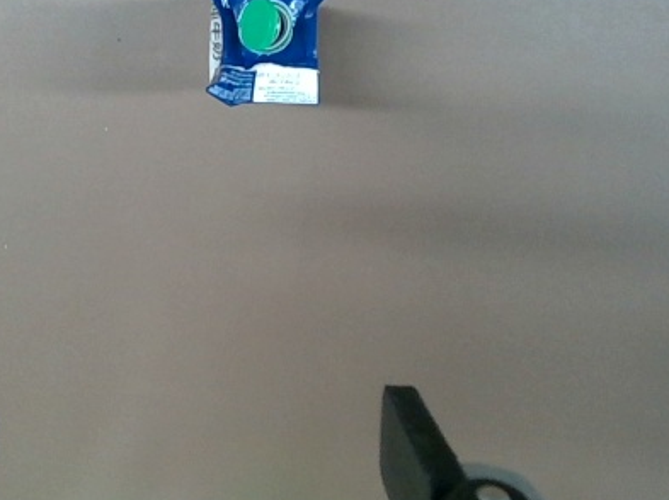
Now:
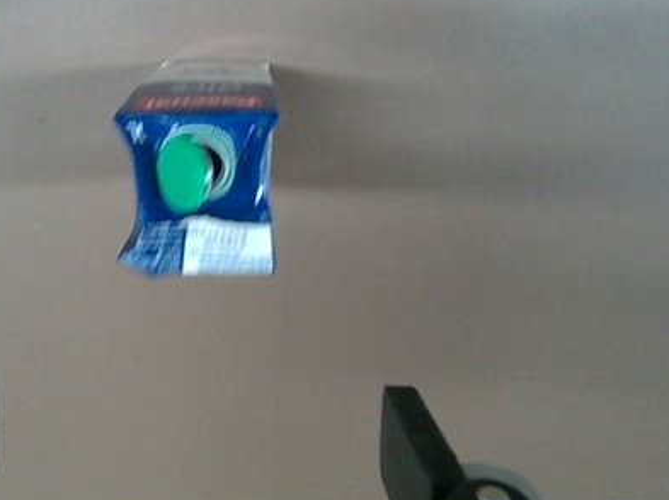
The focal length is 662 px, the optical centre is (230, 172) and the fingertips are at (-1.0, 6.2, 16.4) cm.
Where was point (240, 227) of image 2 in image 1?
[295, 72]
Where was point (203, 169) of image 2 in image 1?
[274, 21]
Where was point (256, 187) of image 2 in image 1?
[307, 44]
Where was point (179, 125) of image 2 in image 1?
out of view
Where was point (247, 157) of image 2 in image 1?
[302, 22]
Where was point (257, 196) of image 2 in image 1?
[308, 51]
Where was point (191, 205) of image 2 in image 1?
[262, 48]
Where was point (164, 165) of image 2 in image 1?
[244, 19]
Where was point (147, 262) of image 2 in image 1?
[226, 94]
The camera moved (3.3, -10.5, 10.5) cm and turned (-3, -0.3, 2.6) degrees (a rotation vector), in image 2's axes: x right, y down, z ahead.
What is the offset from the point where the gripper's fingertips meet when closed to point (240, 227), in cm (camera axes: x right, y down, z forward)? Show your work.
In image 1: (295, 72)
Lens distortion: small
Corrected for the turn = (295, 72) rotated by (3, 0.3, -2.6) degrees = (294, 33)
Shift in y = 33 − 227 = -194 px
Pixels from centre = 33 − 172 = -139 px
Depth = (focal length × move down − pixels from centre × move ahead) / shift = (662 × (-10.5) − (-139) × 10.5) / (-194) = (-6951 − (-1459.5)) / (-194) = -5491.5 / (-194) = 28.3 cm
Right of the camera = (x − centre x) × depth / focal length = (240 − 230) × 28.3 / 662 = 0.4 cm
Down from the camera = (y − centre y) × depth / focal length = (227 − 172) × 28.3 / 662 = 2.4 cm
From the fingertips = (right, down, depth) − fingertips = (0.4, 2.4, 28.3) − (-1.0, 6.2, 16.4) = (1.4, -3.8, 11.9) cm
Between the fingers? no
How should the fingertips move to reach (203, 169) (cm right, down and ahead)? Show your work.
In image 1: (274, 21)
Lens distortion: small
Corrected for the turn = (274, 21) rotated by (3, 0.3, -2.6) degrees = (270, -18)
Shift in y = -18 − 169 = -187 px
Pixels from centre = -18 − 172 = -190 px
Depth = (focal length × move down − pixels from centre × move ahead) / shift = (662 × (-10.5) − (-190) × 10.5) / (-187) = (-6951 − (-1995)) / (-187) = -4956 / (-187) = 26.5 cm
Right of the camera = (x − centre x) × depth / focal length = (203 − 230) × 26.5 / 662 = -1.1 cm
Down from the camera = (y − centre y) × depth / focal length = (169 − 172) × 26.5 / 662 = -0.1 cm
From the fingertips = (right, down, depth) − fingertips = (-1.1, -0.1, 26.5) − (-1.0, 6.2, 16.4) = (-0.1, -6.3, 10.1) cm
Between the fingers? no
